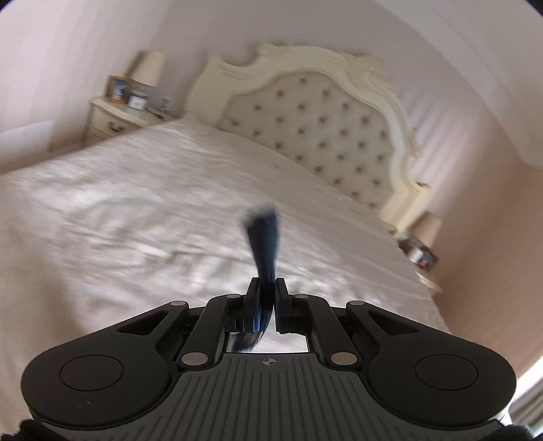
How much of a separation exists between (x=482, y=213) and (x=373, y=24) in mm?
1842

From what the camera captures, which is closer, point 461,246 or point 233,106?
point 233,106

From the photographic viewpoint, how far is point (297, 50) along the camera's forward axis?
1.295m

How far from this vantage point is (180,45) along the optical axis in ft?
4.425

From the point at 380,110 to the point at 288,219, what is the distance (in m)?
1.055

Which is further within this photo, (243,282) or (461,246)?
(461,246)

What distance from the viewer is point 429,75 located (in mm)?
1300

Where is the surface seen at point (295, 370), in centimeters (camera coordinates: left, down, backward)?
(-0.7, 3.7, -5.7)

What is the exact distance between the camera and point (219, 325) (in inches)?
3.03

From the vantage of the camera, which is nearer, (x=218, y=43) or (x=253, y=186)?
(x=253, y=186)

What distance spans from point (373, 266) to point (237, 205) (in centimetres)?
67.9

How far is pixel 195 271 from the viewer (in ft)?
1.759

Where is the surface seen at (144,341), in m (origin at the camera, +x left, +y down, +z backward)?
(0.037, 0.035, -0.063)

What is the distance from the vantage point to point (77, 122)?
116.6 cm

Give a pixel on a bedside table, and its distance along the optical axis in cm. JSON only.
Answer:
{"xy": [115, 115], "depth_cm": 121.5}

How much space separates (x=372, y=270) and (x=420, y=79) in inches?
55.58

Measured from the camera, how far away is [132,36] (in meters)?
1.112

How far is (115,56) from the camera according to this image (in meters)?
1.123

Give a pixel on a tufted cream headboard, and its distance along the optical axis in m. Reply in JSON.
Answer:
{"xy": [322, 119], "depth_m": 1.486}
